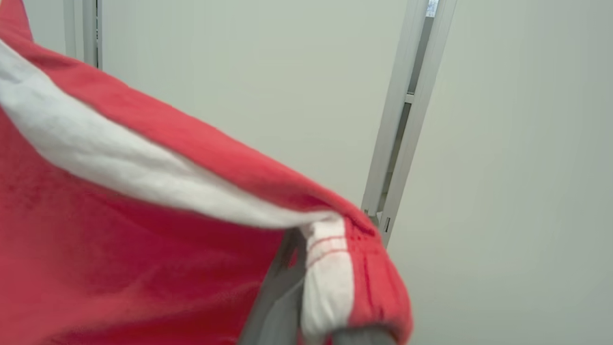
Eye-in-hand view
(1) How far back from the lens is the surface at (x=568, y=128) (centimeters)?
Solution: Looking through the camera, the surface at (x=568, y=128) is about 56.5 cm away.
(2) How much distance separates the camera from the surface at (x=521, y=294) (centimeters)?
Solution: The surface at (x=521, y=294) is at a depth of 62.7 cm.
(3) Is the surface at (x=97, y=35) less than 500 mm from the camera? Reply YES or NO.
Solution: NO.
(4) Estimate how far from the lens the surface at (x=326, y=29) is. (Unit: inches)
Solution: The surface at (x=326, y=29) lies at roughly 29.5 in from the camera.
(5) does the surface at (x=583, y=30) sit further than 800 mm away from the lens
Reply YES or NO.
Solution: NO.
